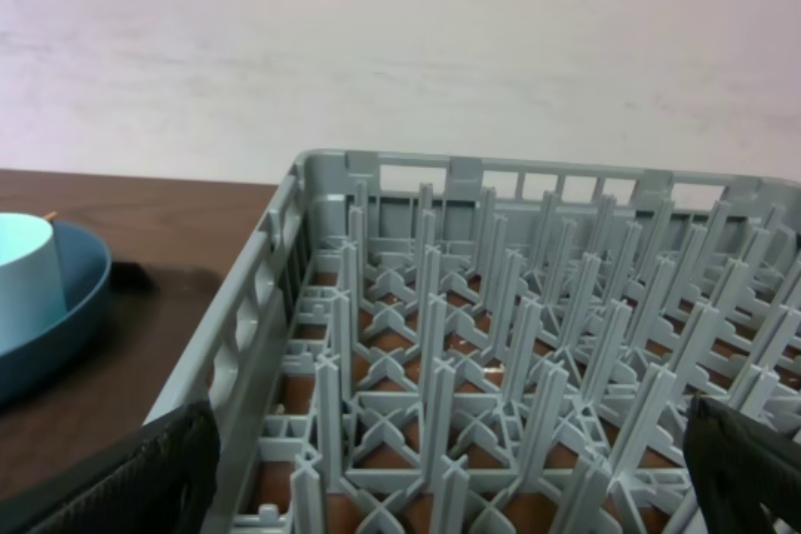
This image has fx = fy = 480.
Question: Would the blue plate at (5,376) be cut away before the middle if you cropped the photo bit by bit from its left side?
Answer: yes

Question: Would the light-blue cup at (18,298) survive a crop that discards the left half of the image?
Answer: no

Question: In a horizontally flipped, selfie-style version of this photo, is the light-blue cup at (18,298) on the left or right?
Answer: right

